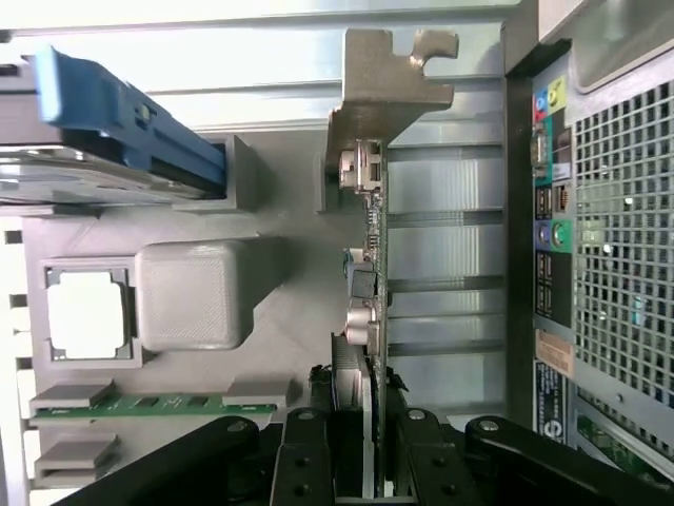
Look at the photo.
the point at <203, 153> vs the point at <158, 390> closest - The point at <203, 153>.
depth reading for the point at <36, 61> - 9 cm.
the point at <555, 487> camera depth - 8 cm.
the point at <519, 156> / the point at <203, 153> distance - 17 cm.
